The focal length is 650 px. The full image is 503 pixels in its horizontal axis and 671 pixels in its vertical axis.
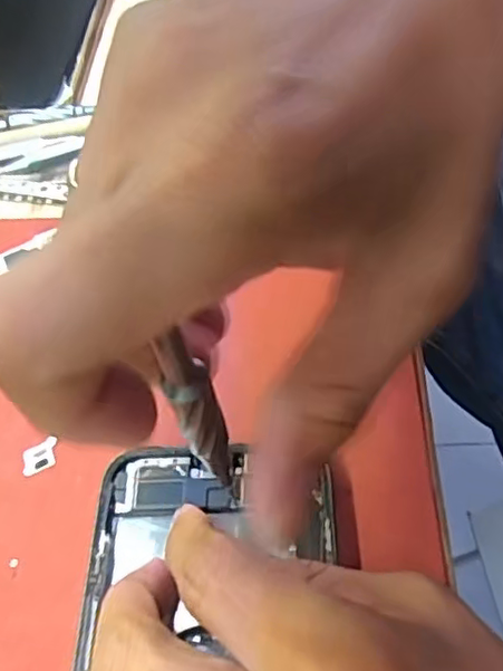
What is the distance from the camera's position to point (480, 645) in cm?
16.6

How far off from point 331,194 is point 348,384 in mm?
44

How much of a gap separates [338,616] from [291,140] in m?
0.104

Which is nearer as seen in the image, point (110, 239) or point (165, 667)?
point (110, 239)

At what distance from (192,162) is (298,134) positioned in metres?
0.017

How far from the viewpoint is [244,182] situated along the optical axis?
9.7 centimetres

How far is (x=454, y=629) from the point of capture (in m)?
0.170

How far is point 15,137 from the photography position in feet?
1.064

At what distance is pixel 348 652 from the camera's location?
0.142 metres

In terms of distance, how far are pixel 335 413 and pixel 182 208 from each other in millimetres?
58

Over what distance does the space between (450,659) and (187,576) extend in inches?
2.53

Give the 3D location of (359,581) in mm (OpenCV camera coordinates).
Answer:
(30, 65, 189)

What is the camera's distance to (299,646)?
146mm

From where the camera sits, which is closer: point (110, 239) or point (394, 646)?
point (110, 239)

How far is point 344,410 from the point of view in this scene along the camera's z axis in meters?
0.134

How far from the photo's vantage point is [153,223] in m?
0.097

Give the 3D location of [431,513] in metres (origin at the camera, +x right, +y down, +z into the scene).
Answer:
(0.060, 0.057, 0.227)

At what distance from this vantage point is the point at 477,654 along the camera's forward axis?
0.163 m

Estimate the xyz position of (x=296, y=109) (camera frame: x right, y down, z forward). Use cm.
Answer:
(0.7, -3.7, 10.1)
